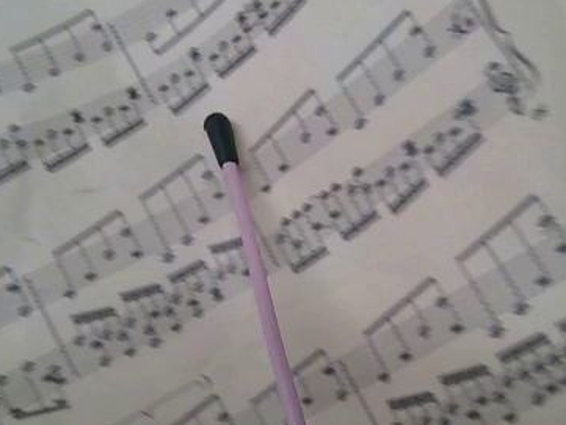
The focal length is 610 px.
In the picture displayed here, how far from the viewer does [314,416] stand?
0.13 m

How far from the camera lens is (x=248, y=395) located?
129 millimetres

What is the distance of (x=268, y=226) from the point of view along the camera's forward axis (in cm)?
14.3

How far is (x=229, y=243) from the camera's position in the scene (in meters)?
0.14
